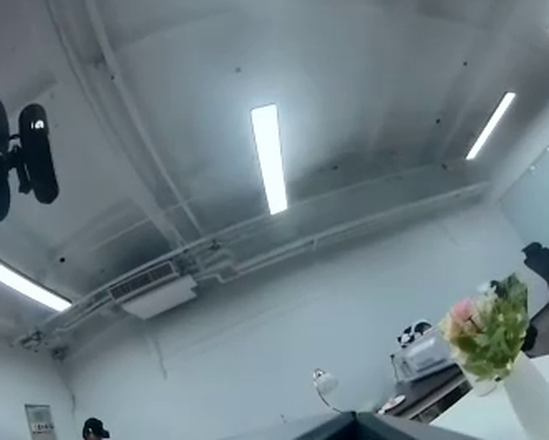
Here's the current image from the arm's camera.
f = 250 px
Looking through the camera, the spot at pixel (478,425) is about 1.1 feet away.
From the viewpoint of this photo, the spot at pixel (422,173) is 13.8 feet away.
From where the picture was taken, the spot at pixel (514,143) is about 10.2 feet away.
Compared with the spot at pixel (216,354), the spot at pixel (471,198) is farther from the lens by 2.6 feet.
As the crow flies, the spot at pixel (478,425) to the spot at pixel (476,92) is 15.1 feet.
